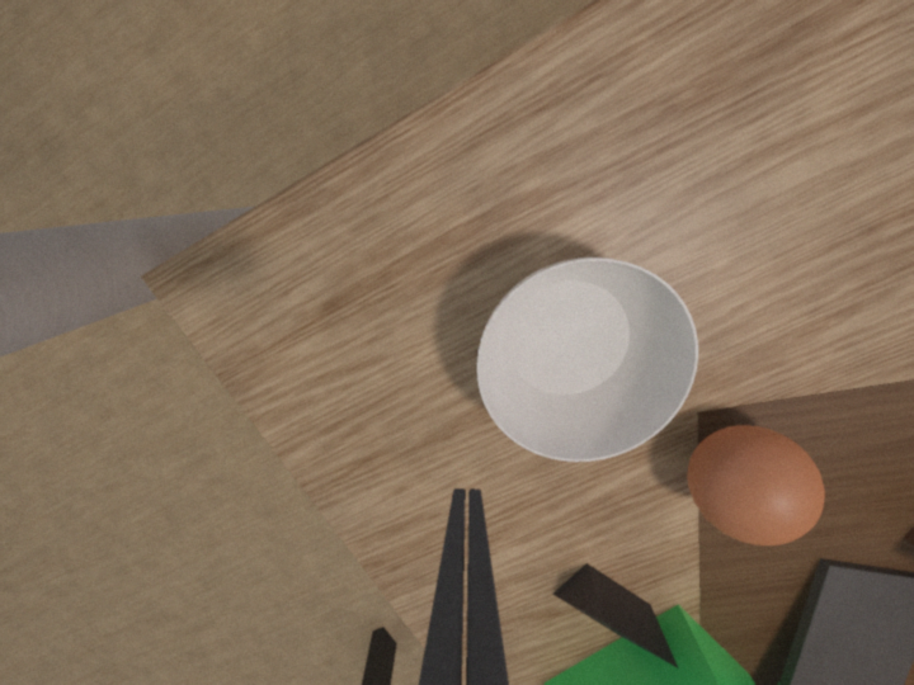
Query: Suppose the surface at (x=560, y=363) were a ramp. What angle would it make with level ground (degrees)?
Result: 0
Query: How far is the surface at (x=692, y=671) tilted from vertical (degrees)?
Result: 0
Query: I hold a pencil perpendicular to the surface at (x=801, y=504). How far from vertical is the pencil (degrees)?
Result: 21
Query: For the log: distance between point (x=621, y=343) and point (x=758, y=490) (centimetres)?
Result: 10.3
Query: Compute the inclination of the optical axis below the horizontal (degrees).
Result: 71
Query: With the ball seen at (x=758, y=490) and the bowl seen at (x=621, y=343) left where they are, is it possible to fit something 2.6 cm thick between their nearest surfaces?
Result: yes
